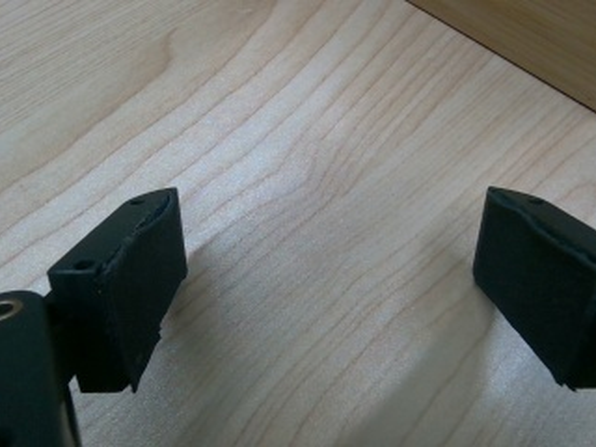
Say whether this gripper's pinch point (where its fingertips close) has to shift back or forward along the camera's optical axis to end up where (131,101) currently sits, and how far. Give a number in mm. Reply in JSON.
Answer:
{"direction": "forward", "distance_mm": 18}

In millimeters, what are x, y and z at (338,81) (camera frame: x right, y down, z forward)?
(13, -45, 129)

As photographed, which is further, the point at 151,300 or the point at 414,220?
the point at 414,220

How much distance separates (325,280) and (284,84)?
65 millimetres

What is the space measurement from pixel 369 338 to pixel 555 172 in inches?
2.88

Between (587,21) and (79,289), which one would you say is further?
(587,21)

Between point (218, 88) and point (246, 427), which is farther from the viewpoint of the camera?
point (218, 88)

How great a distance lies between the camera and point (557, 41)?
11.6 cm

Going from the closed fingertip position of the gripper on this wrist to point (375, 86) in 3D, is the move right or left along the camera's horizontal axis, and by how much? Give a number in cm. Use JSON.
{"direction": "right", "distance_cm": 1.8}

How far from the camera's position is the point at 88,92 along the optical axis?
12.7cm

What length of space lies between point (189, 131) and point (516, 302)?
0.315 ft

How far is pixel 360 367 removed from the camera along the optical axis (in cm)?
9.2

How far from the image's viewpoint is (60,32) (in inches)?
5.46

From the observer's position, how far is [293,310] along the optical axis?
0.098 m

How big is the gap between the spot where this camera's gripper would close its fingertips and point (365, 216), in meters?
0.012

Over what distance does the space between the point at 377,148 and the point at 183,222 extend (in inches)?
2.31

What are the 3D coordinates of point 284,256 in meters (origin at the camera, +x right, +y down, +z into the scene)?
(-0.004, 0.008, 0.104)

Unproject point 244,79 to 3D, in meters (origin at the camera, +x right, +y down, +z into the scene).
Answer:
(-0.017, -0.046, 0.129)

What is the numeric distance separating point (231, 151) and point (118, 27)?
0.068 metres

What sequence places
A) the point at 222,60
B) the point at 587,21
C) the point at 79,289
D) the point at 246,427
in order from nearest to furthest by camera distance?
the point at 79,289, the point at 246,427, the point at 587,21, the point at 222,60

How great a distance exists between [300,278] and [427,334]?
0.108ft

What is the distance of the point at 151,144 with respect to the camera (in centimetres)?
11.9

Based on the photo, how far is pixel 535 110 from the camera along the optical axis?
0.124 meters

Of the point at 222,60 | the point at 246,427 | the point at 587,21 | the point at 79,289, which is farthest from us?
the point at 222,60

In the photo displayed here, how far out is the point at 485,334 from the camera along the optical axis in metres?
0.095

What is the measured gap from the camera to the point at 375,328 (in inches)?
3.78

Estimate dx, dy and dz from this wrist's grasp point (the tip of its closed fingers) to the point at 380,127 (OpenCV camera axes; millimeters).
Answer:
(19, -24, 13)
